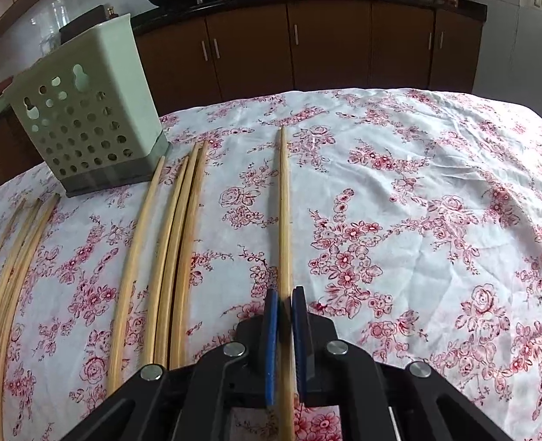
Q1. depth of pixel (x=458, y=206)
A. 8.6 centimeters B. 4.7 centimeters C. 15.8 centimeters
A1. C

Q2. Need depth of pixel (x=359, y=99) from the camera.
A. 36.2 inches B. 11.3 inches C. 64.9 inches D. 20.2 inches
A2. B

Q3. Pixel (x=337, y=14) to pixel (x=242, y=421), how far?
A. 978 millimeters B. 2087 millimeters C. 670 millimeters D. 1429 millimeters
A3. D

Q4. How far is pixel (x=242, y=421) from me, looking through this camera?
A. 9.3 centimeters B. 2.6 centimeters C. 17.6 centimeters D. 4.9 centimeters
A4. A

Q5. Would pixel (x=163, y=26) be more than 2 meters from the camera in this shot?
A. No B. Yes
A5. A

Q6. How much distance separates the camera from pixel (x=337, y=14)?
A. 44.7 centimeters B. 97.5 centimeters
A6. B

